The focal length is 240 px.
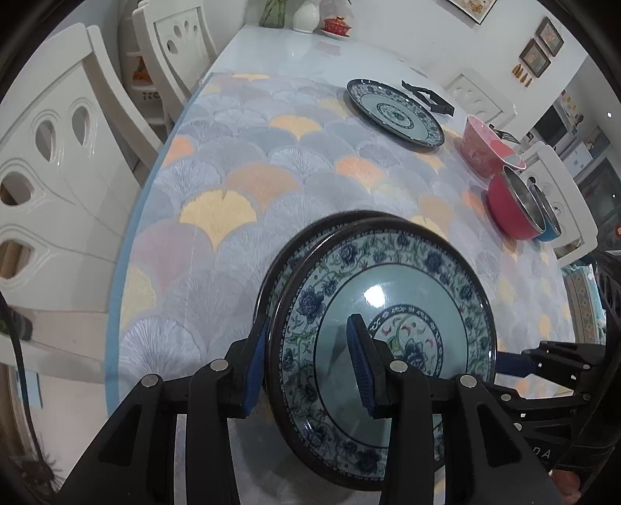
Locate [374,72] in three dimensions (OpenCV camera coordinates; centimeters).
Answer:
(17.1, -47.6, 45.4)

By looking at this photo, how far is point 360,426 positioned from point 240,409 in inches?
3.36

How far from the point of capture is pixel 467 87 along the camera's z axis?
61.7 cm

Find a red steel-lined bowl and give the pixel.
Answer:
[512,206]

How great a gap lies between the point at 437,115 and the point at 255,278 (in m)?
0.569

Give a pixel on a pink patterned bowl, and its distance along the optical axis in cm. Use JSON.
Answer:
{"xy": [485, 147], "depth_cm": 27.8}

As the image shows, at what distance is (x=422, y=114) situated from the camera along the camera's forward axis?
33.4cm

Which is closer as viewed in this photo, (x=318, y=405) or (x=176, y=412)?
(x=176, y=412)

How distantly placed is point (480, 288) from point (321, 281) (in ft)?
0.437

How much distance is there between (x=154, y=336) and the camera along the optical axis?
0.387 ft

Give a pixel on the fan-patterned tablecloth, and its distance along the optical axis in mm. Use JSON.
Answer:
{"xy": [241, 186], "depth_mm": 180}

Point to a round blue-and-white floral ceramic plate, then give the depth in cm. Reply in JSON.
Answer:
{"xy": [388, 303], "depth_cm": 14.2}

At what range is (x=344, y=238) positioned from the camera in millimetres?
134

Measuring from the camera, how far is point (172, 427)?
2.25 inches

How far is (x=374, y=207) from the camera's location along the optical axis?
0.208 meters

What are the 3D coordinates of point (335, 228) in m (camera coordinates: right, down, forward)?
(0.018, -0.019, 0.147)

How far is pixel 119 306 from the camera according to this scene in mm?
117

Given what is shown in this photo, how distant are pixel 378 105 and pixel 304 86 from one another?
121mm

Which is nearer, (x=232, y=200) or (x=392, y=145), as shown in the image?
(x=232, y=200)

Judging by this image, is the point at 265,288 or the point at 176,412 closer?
the point at 176,412

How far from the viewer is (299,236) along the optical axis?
13.6cm
